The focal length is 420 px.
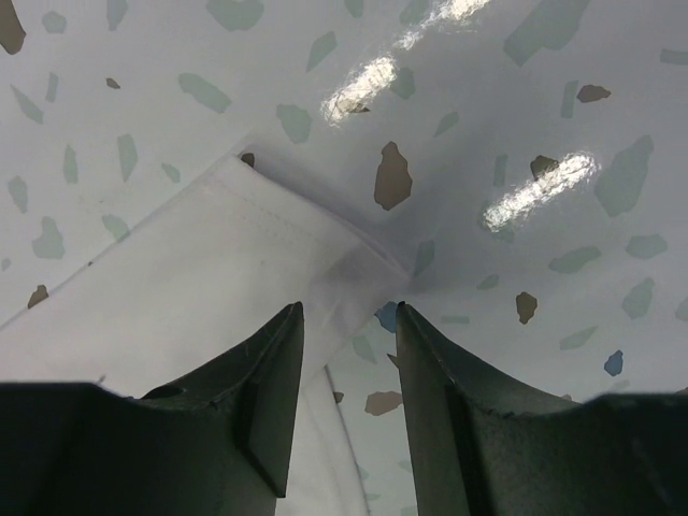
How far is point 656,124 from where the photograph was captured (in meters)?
0.12

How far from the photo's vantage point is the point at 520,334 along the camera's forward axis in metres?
0.16

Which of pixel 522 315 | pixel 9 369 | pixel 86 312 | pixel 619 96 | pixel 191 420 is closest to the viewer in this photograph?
pixel 191 420

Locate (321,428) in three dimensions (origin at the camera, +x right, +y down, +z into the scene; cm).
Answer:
(-1.4, 7.5, 19.4)

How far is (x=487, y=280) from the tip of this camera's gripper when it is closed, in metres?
0.05

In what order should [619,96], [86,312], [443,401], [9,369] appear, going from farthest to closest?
[9,369] > [86,312] > [619,96] > [443,401]

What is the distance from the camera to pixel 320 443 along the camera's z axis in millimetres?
198

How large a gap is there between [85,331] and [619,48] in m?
0.23

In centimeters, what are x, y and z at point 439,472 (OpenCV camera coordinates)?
(1.6, 3.8, 7.7)

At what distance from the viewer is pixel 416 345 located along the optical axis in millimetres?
105

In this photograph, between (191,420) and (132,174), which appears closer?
(191,420)

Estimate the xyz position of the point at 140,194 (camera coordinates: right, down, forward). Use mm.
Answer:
(-82, -27, 163)

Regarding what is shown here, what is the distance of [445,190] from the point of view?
0.466 ft

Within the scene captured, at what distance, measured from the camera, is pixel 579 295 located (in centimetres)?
14.8

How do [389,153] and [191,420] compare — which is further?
[389,153]

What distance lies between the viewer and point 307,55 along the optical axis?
133 millimetres

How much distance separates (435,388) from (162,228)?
0.430 feet

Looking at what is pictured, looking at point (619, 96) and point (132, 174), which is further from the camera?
point (132, 174)

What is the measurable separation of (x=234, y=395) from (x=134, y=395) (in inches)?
6.55

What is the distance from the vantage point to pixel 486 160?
0.446ft

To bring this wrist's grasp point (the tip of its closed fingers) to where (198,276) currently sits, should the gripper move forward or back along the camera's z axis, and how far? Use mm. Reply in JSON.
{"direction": "forward", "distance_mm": 23}

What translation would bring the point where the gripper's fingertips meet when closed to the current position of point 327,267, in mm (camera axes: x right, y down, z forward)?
(-8, -17, 11)

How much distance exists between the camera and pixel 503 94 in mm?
127

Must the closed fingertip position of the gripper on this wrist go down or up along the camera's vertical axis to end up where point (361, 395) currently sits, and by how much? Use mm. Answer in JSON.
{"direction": "down", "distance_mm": 38}

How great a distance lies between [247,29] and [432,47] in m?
0.06

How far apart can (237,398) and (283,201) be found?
95 millimetres

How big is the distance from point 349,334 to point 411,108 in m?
0.09
